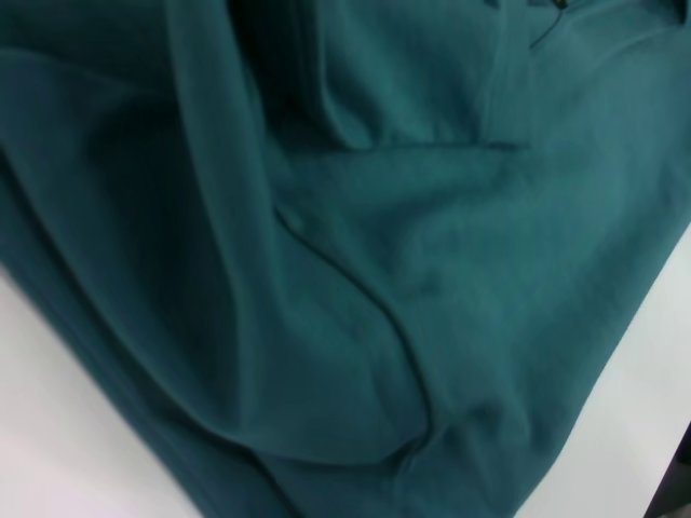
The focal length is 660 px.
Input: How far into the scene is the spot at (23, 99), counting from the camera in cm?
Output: 14.9 centimeters from the camera.
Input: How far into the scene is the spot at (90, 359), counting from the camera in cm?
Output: 16.1 centimeters from the camera.
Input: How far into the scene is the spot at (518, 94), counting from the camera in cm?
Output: 26.4 centimeters from the camera.
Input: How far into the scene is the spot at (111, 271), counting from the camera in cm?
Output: 15.7 centimeters from the camera.
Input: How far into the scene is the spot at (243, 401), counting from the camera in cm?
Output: 15.1 centimeters from the camera.
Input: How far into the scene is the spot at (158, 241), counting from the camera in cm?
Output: 16.1 centimeters from the camera.
